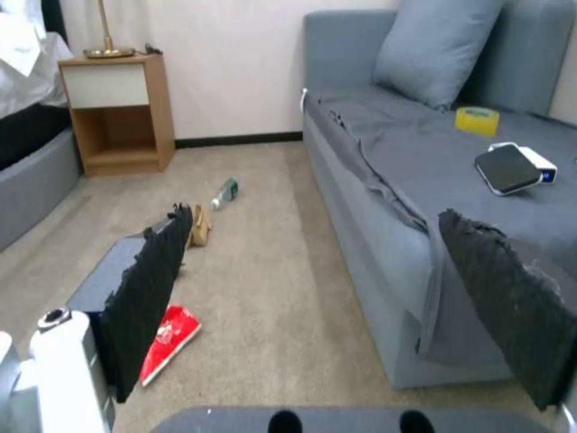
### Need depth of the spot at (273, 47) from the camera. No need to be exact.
176 cm

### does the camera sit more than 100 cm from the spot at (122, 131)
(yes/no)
yes

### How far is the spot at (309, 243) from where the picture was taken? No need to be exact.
108 cm

